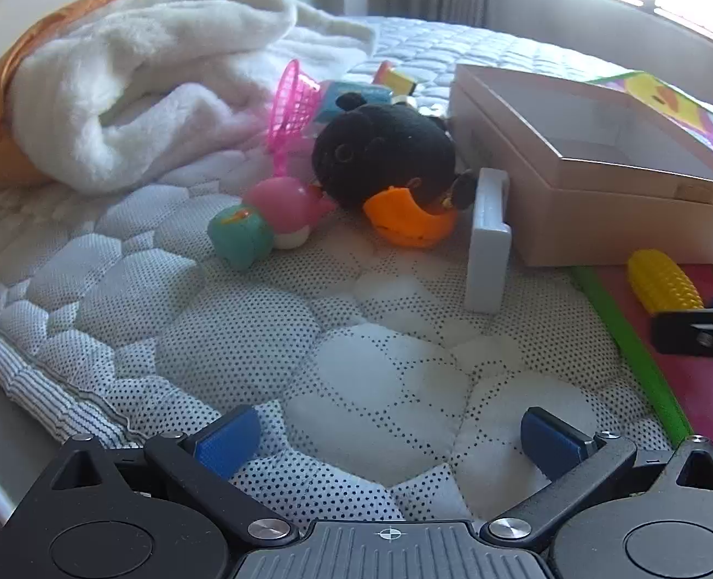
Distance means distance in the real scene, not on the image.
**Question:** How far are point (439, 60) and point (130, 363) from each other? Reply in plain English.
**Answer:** A straight line from point (439, 60) to point (130, 363) would be 67.2 cm long.

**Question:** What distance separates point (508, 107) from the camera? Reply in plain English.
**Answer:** In this image, the depth of point (508, 107) is roughly 21.9 cm.

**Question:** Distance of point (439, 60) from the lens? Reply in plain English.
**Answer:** The camera sees point (439, 60) at a depth of 62.1 cm.

